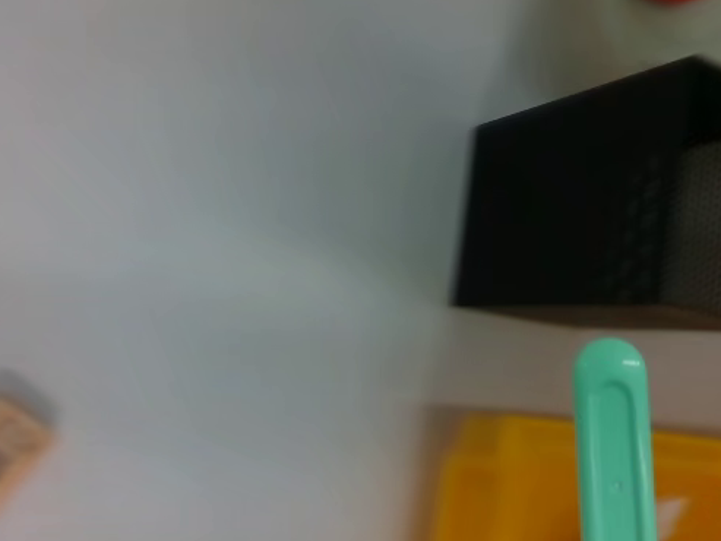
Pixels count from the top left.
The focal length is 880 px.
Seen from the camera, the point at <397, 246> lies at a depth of 32.2 cm.
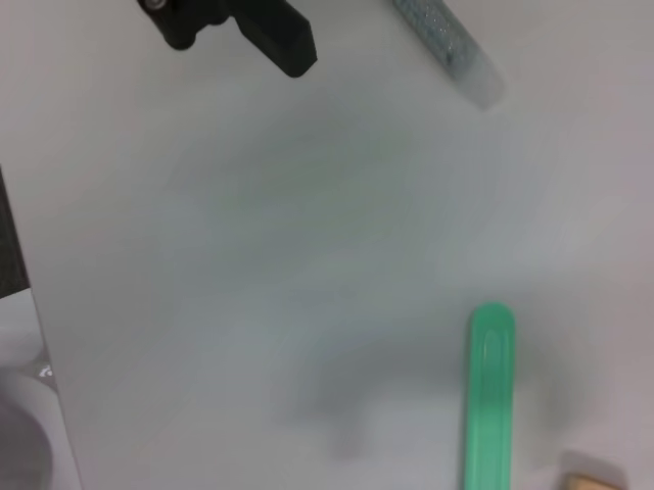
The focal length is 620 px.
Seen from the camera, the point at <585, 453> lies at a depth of 21.9 cm.
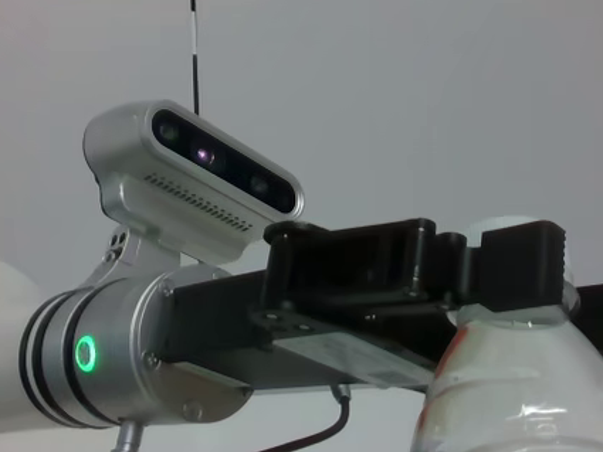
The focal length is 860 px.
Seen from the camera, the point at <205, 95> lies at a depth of 73.9 cm.
